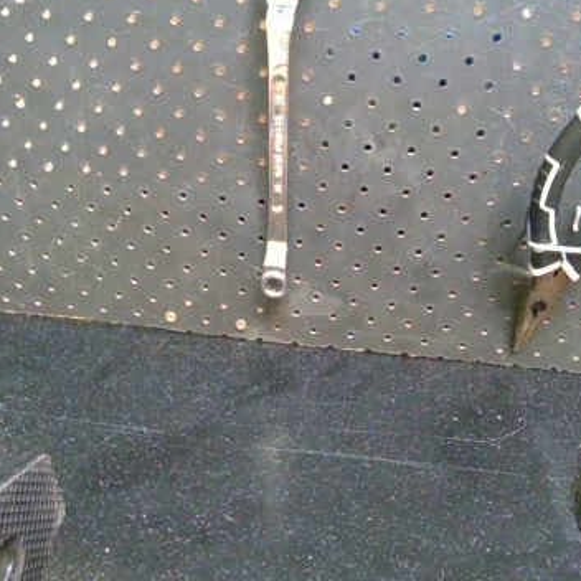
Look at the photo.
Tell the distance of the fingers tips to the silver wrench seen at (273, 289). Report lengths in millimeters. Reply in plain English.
Measured at the fingertips, my distance to the silver wrench seen at (273, 289) is 276 millimeters.
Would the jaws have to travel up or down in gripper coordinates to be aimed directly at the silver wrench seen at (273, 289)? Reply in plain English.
In the gripper's frame, pointing straight at the silver wrench seen at (273, 289) requires the gripper to move down.
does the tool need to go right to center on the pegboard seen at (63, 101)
no
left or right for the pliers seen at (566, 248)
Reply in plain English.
To bring the tool in line with the pliers seen at (566, 248), nudge it right.
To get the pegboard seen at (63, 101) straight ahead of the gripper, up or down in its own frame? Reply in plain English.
In the tool frame, the vertical direction toward the pegboard seen at (63, 101) is up.
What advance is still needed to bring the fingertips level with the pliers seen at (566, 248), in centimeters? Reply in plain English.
The forward distance from the fingertips along the gripper's pointing direction to the pliers seen at (566, 248) is 21.7 centimeters.
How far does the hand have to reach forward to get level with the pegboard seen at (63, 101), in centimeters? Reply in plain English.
The forward offset of the pegboard seen at (63, 101) from the gripper's fingertips along the gripper's pointing direction is 27.0 centimeters.
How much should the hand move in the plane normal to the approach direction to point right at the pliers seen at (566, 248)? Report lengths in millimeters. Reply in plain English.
To line the gripper up with the pliers seen at (566, 248) in its own frame, it should move 135 millimeters right and 41 millimeters down.
